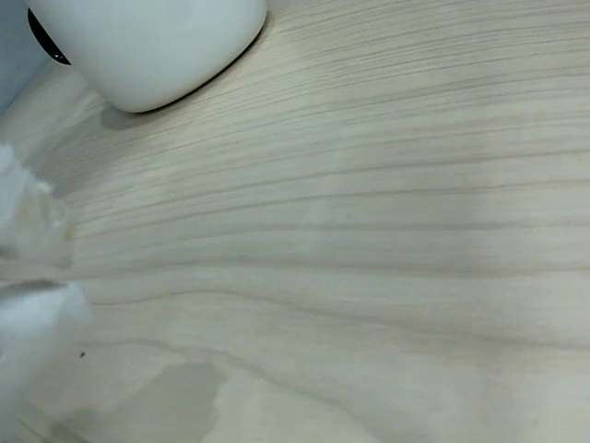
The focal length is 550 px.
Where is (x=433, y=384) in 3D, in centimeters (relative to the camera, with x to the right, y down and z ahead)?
(1.7, 2.2, 7.6)

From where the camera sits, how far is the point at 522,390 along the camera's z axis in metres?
0.069

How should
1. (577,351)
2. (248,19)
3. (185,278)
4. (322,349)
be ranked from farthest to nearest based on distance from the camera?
(248,19) > (185,278) > (322,349) > (577,351)

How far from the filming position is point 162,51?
17.1 cm

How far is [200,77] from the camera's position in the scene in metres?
0.186

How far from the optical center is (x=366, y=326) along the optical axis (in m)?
0.090

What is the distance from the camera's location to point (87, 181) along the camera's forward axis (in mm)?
192

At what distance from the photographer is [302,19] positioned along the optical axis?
0.196 m

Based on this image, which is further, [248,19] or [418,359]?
[248,19]

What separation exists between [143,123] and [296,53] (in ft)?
0.223

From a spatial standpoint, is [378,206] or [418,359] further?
[378,206]

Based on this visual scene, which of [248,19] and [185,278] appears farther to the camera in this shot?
[248,19]

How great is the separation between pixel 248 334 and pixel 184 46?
4.57 inches

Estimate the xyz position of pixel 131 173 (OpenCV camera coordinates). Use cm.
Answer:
(-6.4, -2.1, 17.5)

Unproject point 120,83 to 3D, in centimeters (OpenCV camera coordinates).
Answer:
(-7.3, -5.5, 18.0)

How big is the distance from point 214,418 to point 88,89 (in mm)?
261

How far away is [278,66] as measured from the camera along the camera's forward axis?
17.4 cm

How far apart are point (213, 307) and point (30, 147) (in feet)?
0.785

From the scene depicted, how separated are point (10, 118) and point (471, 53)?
1.383 ft

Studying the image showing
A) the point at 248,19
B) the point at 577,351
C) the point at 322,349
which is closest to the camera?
the point at 577,351

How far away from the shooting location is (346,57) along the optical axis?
6.18 inches

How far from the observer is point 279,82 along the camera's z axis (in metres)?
0.166

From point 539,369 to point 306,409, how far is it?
3.7 cm
